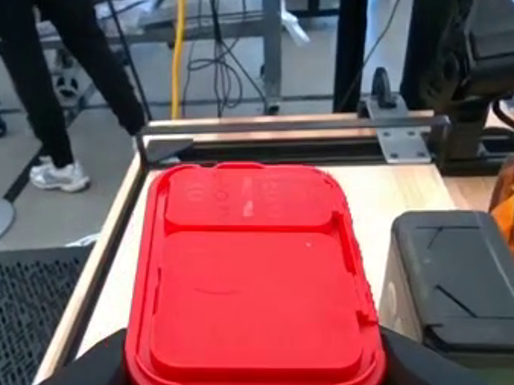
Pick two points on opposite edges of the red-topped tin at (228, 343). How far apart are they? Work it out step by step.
Physical size ≈ 4.7 cm
Endpoints: (126, 343), (379, 343)
Size in pixels = 379 - 126 = 253 px
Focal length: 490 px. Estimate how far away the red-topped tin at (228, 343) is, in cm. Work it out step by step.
Depth = focal length × physical size / size in pixels = 490 × 4.7 / 253 = 9.1 cm
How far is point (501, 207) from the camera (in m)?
0.40
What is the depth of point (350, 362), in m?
0.08
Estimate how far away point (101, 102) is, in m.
2.77
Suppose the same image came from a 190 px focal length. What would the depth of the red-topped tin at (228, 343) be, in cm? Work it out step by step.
Depth = focal length × physical size / size in pixels = 190 × 4.7 / 253 = 3.5 cm
